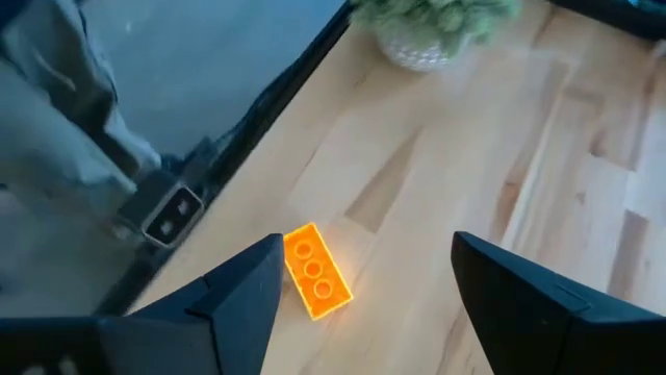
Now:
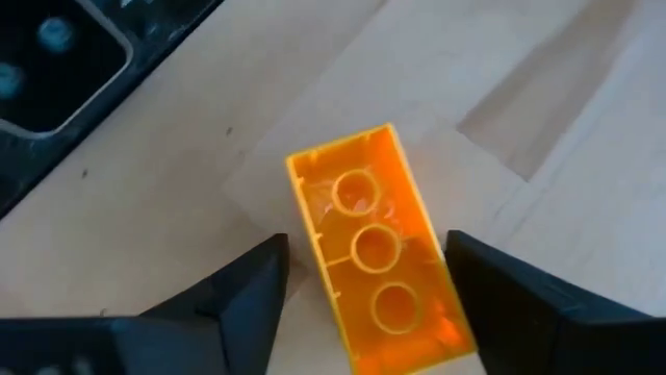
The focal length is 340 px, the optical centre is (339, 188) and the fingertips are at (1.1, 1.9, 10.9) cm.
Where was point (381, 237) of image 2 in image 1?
[314, 265]
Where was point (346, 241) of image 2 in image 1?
[301, 268]
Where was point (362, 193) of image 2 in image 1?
[306, 249]
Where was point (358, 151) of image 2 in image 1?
[303, 234]
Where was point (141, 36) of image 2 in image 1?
[201, 195]
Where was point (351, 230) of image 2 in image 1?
[303, 264]
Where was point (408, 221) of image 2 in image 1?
[323, 259]
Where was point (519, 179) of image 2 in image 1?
[372, 233]
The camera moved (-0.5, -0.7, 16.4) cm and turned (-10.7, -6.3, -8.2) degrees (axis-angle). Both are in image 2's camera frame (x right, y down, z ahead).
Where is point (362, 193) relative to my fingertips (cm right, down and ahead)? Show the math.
In image 1: (306, 249)
Lens distortion: small, but the point shifts too little to triangulate reliably
Depth ≈ 9.4 cm
Right of the camera = (x - centre x) × depth / focal length = (362 - 339) × 9.4 / 340 = 0.6 cm
Down from the camera = (y - centre y) × depth / focal length = (193 - 188) × 9.4 / 340 = 0.1 cm
From the fingertips = (right, down, depth) - fingertips = (0.6, 0.1, 9.4) - (1.1, 1.9, 10.9) = (-0.5, -1.8, -1.5) cm
Between the fingers? no
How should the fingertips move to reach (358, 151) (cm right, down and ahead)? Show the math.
In image 1: (303, 234)
Lens distortion: small, but the point shifts too little to triangulate reliably
Depth ≈ 9.4 cm
Right of the camera = (x - centre x) × depth / focal length = (358 - 339) × 9.4 / 340 = 0.5 cm
Down from the camera = (y - centre y) × depth / focal length = (151 - 188) × 9.4 / 340 = -1.0 cm
From the fingertips = (right, down, depth) - fingertips = (0.5, -1.0, 9.4) - (1.1, 1.9, 10.9) = (-0.6, -2.9, -1.5) cm
Between the fingers? no
